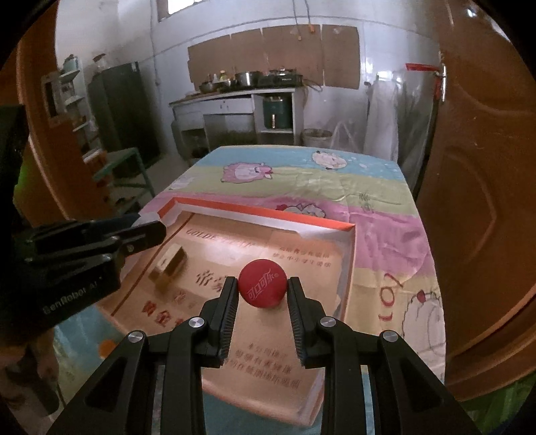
To make the red bottle cap @ (262, 283)'s bounding box enclose the small tan block @ (169, 264) as well, do you extend it on the right or left side?
=> Left
With x increasing rightward, is the step dx from the image centre to the small tan block @ (169, 264) positive?
=> No
